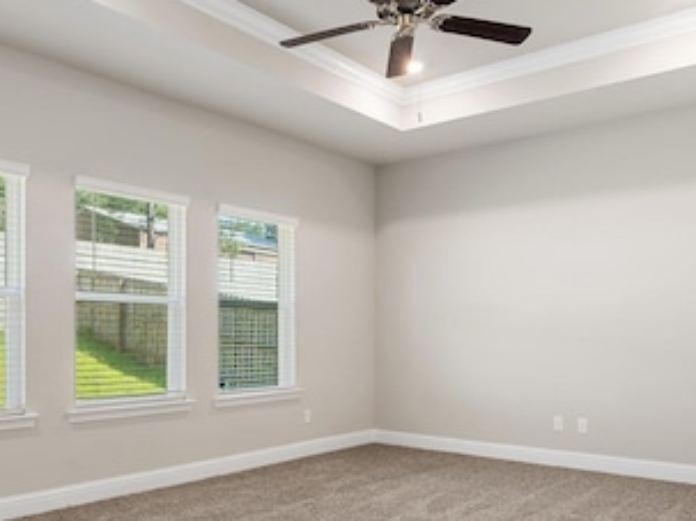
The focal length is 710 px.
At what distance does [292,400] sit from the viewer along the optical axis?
6.06 metres

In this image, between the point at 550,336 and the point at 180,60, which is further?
the point at 550,336

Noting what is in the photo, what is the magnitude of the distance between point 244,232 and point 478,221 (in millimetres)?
2157

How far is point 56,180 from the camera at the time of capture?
4388mm

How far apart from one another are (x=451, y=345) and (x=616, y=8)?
3109 millimetres

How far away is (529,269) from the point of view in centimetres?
623

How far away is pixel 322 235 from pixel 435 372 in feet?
5.50

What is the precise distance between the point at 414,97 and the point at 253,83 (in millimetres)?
1622

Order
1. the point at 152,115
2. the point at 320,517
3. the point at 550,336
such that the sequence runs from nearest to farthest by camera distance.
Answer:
the point at 320,517 → the point at 152,115 → the point at 550,336

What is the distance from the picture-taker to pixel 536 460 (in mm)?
5976

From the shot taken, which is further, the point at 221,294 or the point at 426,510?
the point at 221,294

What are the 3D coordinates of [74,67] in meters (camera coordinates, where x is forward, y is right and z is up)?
(4.55, -1.77, 1.23)

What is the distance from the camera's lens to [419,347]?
680 cm

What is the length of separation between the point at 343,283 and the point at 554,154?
217 cm

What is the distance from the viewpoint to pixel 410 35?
3.74 meters

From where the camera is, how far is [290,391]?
602 centimetres

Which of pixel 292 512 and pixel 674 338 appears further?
pixel 674 338

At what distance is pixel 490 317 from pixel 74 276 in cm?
362

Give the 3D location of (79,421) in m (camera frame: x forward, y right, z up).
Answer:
(4.37, -1.74, -1.04)

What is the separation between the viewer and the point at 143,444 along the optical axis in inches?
187

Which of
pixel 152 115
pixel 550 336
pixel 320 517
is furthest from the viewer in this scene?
pixel 550 336

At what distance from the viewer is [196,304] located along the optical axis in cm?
527

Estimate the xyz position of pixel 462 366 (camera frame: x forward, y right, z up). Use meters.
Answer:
(6.51, 1.04, -0.99)
